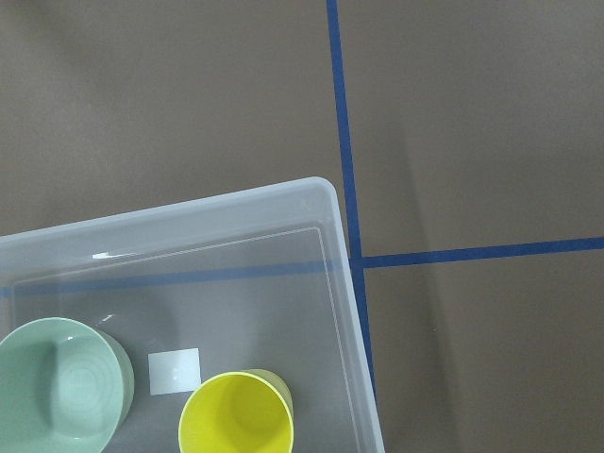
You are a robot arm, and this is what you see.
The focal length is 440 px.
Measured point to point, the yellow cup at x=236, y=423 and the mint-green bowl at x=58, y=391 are 16 centimetres apart.
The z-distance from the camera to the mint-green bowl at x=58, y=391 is 39 centimetres.
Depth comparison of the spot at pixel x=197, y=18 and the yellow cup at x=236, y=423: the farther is the spot at pixel x=197, y=18.
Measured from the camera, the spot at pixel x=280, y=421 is 36 centimetres away.
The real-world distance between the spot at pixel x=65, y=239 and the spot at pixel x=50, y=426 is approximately 18 centimetres.
